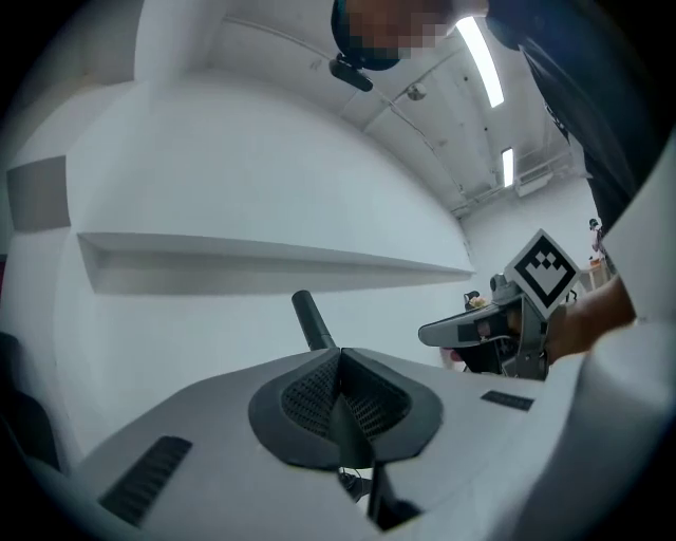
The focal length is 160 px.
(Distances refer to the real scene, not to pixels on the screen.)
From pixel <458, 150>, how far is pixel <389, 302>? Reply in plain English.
The distance of pixel <458, 150> from pixel <389, 302> is about 2.846 metres.

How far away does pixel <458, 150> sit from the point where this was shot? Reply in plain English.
The camera is separated from pixel <458, 150> by 1.869 metres.

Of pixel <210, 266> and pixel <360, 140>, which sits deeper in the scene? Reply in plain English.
Between pixel <210, 266> and pixel <360, 140>, the one lying at greater depth is pixel <360, 140>.

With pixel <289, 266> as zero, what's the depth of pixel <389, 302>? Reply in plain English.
From the viewpoint, pixel <389, 302> is farther than pixel <289, 266> by approximately 0.336 metres.

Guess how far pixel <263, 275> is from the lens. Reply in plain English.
The scene depth at pixel <263, 275> is 0.620 metres.

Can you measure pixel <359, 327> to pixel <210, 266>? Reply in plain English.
Going straight from pixel <359, 327> to pixel <210, 266> covers 0.747 metres.

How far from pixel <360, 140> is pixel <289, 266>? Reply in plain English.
Pixel <360, 140> lies at a distance from pixel <289, 266> of about 1.559 metres.

